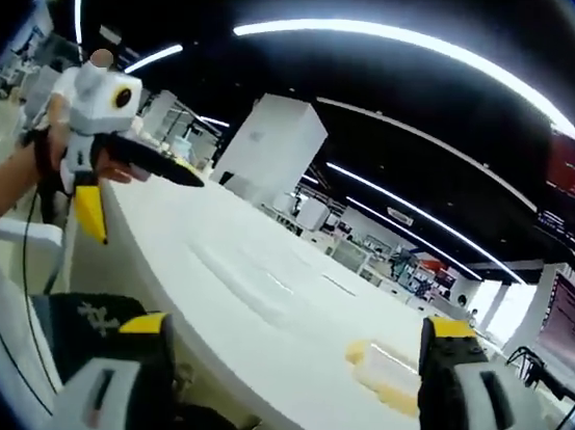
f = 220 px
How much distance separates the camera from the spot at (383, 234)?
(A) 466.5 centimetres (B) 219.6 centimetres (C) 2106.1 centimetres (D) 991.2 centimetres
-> A
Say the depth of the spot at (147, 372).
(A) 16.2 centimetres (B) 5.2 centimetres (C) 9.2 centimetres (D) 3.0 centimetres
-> B
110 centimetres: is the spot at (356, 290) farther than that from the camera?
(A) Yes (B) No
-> B
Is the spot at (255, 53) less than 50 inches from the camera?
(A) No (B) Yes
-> A
